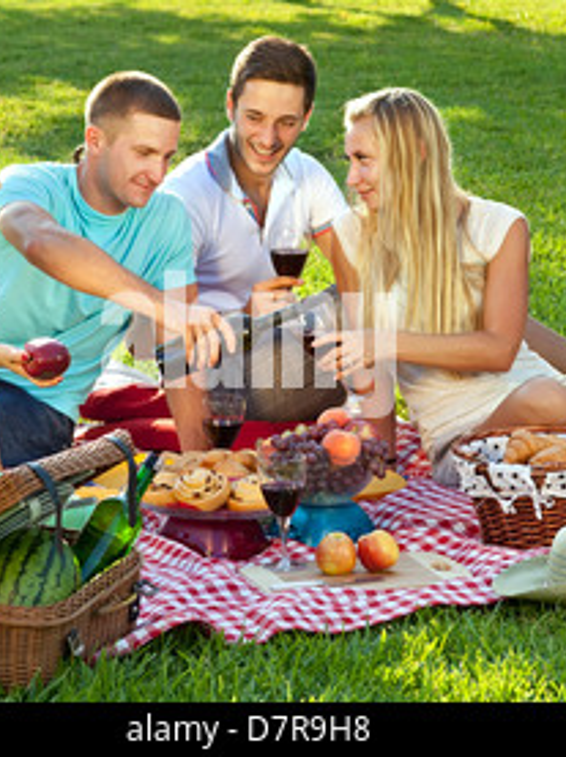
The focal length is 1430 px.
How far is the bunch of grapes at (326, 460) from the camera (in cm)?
454.3
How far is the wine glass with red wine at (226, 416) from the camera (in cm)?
474.6
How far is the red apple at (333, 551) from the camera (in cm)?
432.4
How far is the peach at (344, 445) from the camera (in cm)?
447.1
